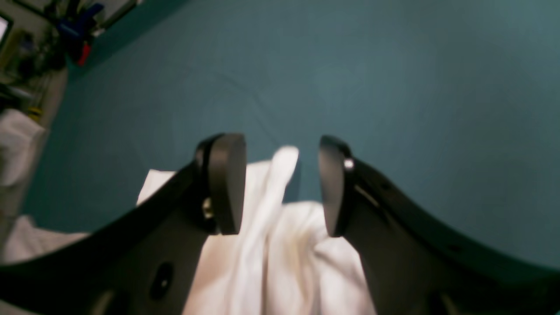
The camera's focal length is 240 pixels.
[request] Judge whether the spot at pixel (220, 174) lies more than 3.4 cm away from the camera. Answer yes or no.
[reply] Yes.
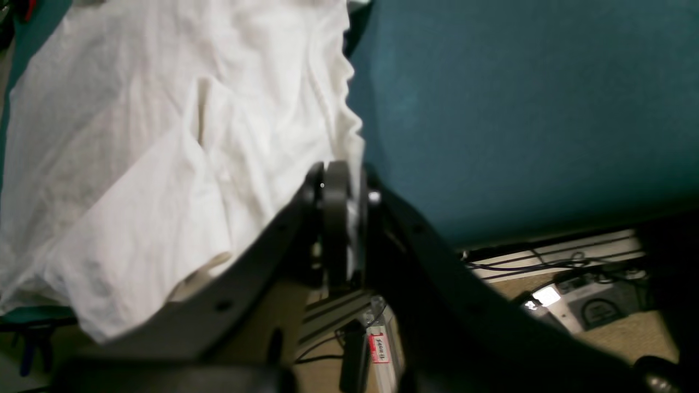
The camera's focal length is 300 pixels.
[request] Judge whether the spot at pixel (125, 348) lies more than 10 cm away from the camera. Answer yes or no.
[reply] No.
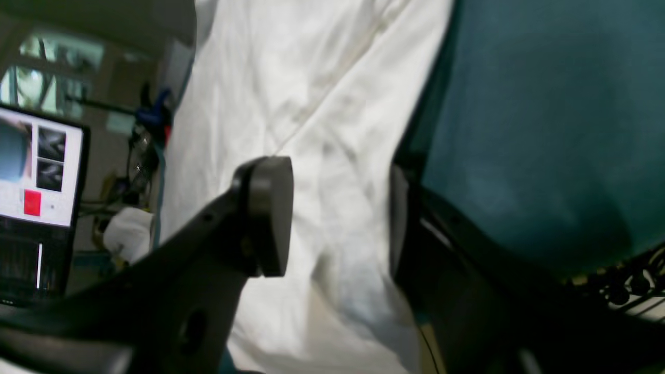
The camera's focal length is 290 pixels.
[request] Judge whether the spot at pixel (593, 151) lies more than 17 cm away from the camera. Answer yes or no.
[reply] No.
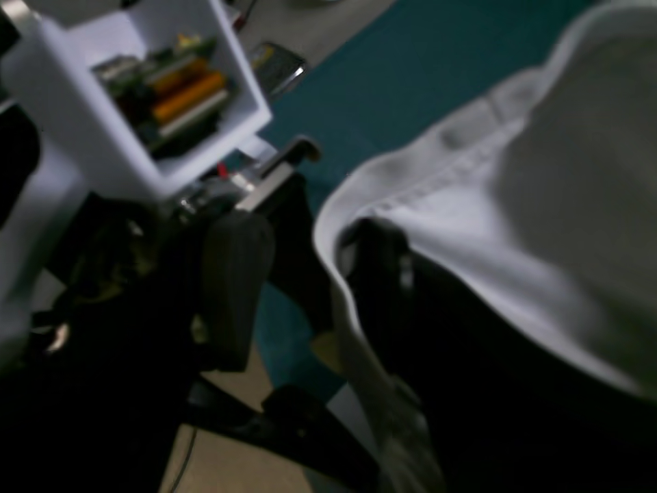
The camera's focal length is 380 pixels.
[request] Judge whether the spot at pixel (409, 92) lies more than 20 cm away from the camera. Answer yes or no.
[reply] Yes.
